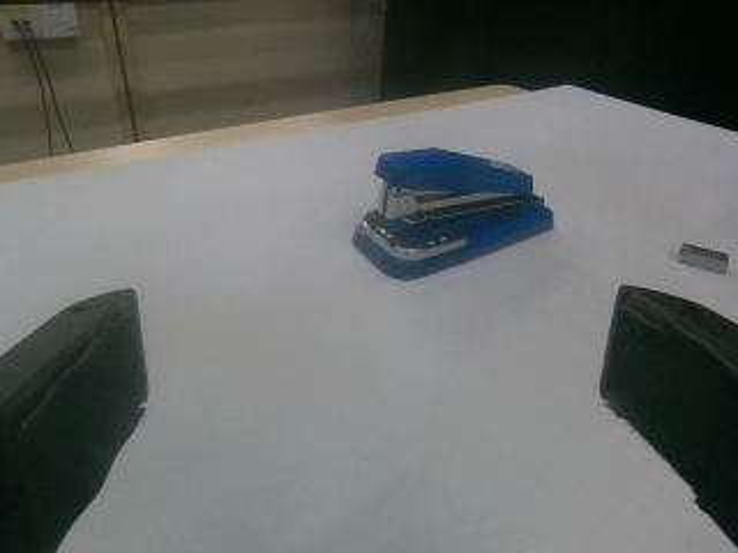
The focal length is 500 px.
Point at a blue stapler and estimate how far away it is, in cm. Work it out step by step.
Position in the image: (460, 208)
Opposite edges: (357, 231), (522, 173)
Size in the image = √((522 − 357)² + (231 − 173)²) = 175 px
True size ≈ 11.0 cm
Depth = focal length × true size / size in the image = 500 × 11.0 / 175 = 31.4 cm
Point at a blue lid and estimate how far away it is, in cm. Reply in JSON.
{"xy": [416, 169], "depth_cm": 26.9}
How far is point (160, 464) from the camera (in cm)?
18.4
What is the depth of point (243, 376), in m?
0.221
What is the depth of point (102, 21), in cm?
128.4
